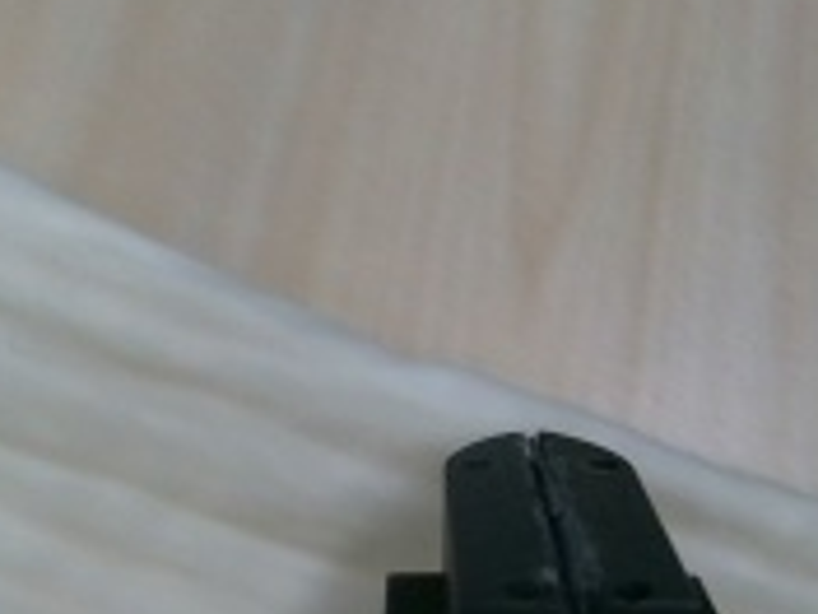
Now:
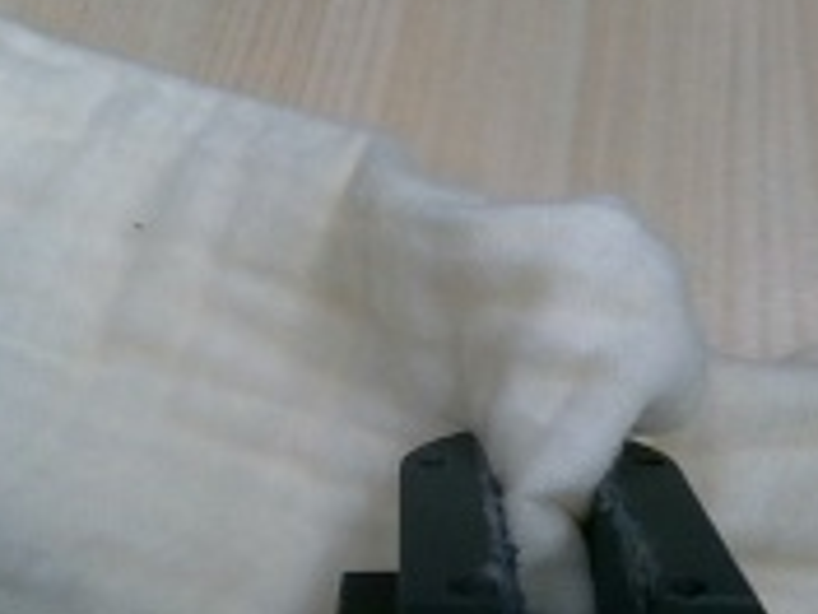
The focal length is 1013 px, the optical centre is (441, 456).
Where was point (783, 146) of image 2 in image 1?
[482, 196]
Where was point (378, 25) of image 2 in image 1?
[93, 50]
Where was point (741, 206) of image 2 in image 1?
[431, 252]
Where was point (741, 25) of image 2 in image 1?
[459, 77]
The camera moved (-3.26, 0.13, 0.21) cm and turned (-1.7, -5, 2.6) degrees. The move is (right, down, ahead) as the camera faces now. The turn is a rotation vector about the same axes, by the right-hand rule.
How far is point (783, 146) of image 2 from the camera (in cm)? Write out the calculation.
Same point in image 1: (482, 196)
Lens distortion: small
With the camera's turn undone = (482, 196) rotated by (1.7, 5, -2.6) degrees = (559, 158)
Parallax in x = 559 - 783 = -224 px
Pixels from centre = 559 - 441 = 118 px
Depth = (focal length · move right - pixels from centre · move ahead) / parallax = (1013 · (-3.26) - 118 · 0.21) / (-224) = (-3302.38 - 24.78) / (-224) = -3327.16 / (-224) = 14.9 cm
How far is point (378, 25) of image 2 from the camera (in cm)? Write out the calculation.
Same point in image 1: (93, 50)
Lens distortion: small
With the camera's turn undone = (93, 50) rotated by (1.7, 5, -2.6) degrees = (167, 40)
Parallax in x = 167 - 378 = -211 px
Pixels from centre = 167 - 441 = -274 px
Depth = (focal length · move right - pixels from centre · move ahead) / parallax = (1013 · (-3.26) - (-274) · 0.21) / (-211) = (-3302.38 - (-57.54)) / (-211) = -3244.84 / (-211) = 15.4 cm
